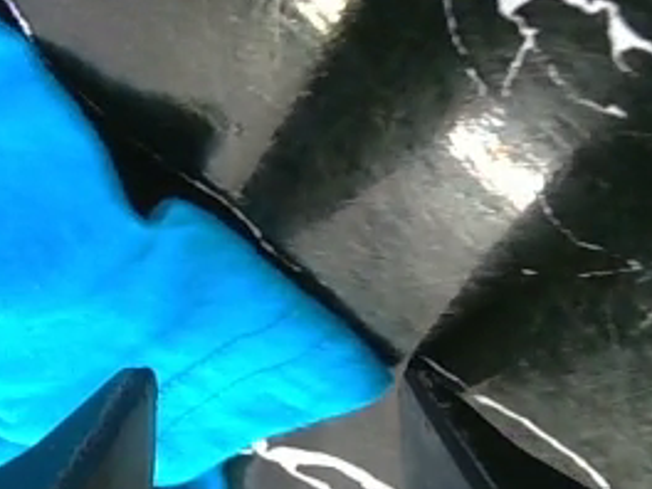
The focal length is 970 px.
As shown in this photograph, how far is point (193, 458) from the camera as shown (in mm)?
172

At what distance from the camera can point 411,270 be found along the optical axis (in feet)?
0.433

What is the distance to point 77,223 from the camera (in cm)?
13.8

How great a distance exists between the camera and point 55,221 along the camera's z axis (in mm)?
138

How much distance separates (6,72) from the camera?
0.128 meters

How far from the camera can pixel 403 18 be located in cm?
10.5

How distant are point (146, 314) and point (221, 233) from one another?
1.9cm

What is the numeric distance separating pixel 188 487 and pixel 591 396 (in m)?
0.084

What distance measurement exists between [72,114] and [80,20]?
0.013 meters

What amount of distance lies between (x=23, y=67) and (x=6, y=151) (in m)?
0.013

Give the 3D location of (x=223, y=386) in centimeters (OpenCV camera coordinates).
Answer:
(-1.7, 2.3, 15.4)

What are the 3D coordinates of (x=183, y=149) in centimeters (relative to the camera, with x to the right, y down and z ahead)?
(-2.0, -1.3, 13.4)

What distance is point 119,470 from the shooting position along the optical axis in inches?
4.60

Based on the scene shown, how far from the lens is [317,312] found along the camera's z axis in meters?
0.143

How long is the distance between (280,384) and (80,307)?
33 mm

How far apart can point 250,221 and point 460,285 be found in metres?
0.031

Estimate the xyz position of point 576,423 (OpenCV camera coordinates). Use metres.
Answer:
(0.036, 0.026, 0.141)

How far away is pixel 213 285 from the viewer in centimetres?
14.1
